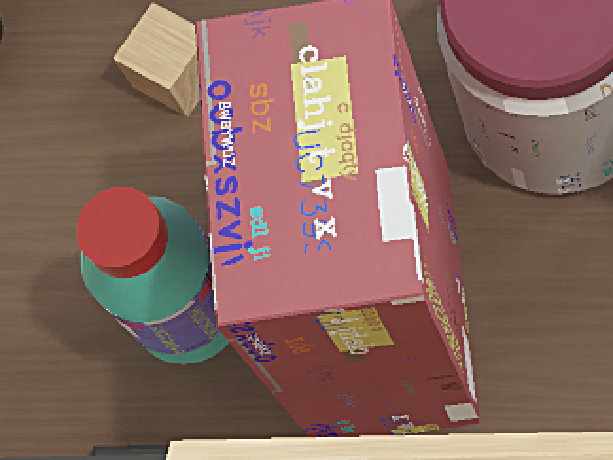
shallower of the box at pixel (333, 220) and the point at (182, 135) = box at pixel (333, 220)
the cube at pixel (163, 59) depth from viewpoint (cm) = 75.4
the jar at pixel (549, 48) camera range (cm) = 63.9
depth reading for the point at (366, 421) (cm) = 68.8
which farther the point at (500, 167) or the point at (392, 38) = point at (500, 167)
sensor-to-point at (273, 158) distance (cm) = 58.0
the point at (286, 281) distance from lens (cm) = 56.5
